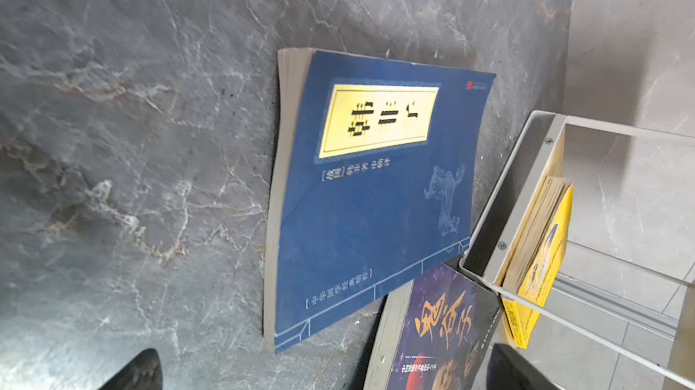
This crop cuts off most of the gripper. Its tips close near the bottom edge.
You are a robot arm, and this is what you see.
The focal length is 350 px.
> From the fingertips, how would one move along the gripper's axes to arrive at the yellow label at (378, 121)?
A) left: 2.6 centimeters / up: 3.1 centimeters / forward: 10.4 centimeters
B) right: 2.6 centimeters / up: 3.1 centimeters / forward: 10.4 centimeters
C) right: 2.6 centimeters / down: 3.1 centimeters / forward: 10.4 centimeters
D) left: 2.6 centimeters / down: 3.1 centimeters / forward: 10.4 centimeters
B)
